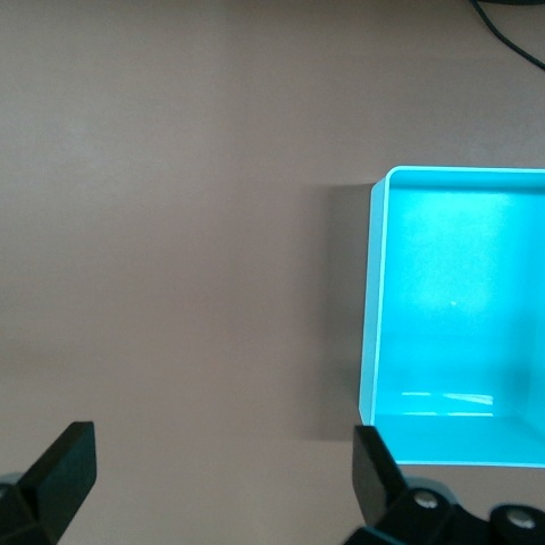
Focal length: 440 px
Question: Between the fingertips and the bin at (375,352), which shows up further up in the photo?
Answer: the bin at (375,352)

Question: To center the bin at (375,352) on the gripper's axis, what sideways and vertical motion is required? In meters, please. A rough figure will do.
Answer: right by 0.14, down by 0.06

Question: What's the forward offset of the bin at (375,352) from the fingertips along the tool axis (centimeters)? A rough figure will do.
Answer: 30

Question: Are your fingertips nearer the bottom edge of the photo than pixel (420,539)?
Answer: no

